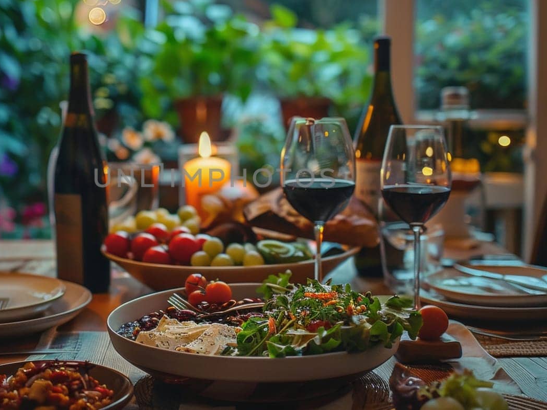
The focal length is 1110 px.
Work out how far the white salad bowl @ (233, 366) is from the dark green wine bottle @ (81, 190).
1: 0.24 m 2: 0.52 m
2
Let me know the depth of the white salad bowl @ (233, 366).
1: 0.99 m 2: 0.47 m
1
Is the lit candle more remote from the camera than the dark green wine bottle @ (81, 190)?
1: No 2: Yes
2
